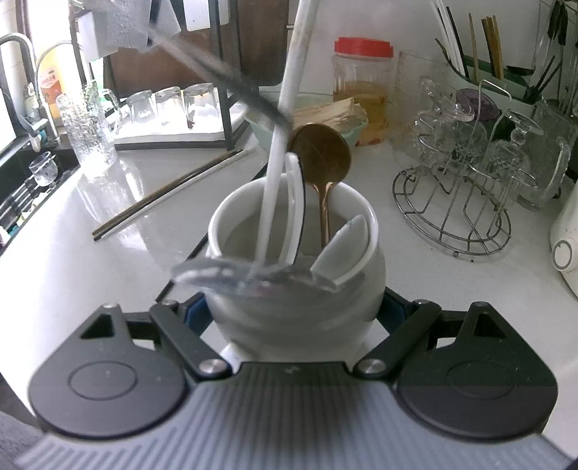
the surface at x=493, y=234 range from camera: 25.9 cm
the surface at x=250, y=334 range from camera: 8.8 cm
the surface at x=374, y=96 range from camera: 35.4 cm
